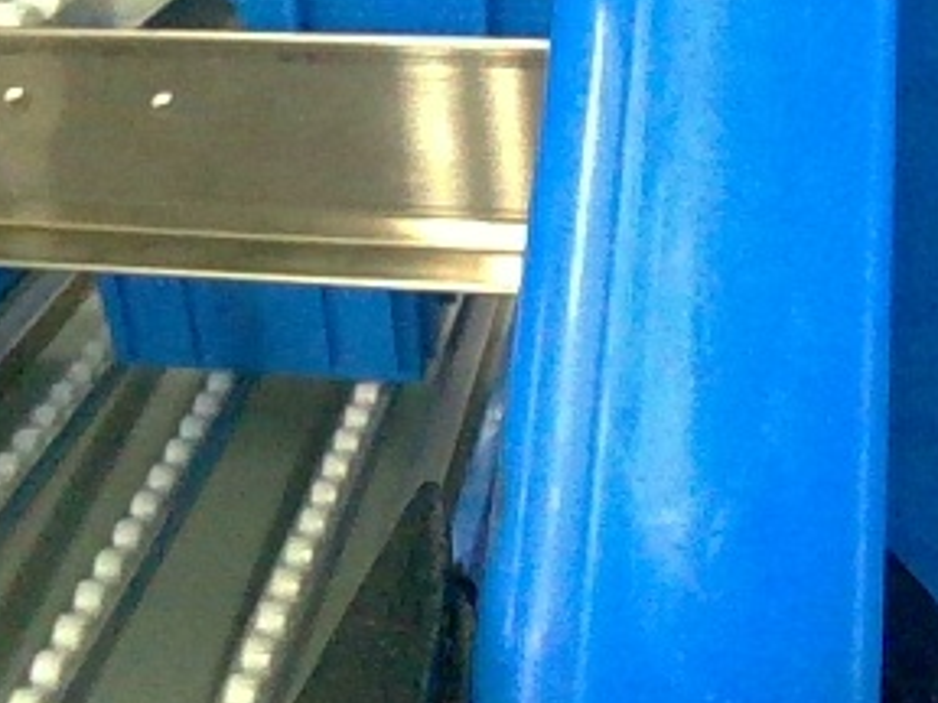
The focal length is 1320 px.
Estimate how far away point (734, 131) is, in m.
0.07
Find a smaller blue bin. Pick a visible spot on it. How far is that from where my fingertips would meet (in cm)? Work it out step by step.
Where the fingertips would meet: pixel (626, 522), depth ≈ 10.0 cm
Smaller blue bin: pixel (294, 330), depth ≈ 125.8 cm
Forward = object depth − fingertip depth = 125.8 − 10.0 = 115.8 cm
Right of the fingertips ≈ -21.6 cm
Down from the fingertips ≈ 7.7 cm
Straight-line distance = √(forward² + right² + down²) = √(115.8² + (-21.6)² + 7.7²) = 118.0 cm
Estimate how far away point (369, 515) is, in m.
1.12
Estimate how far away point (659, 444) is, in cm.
7.1
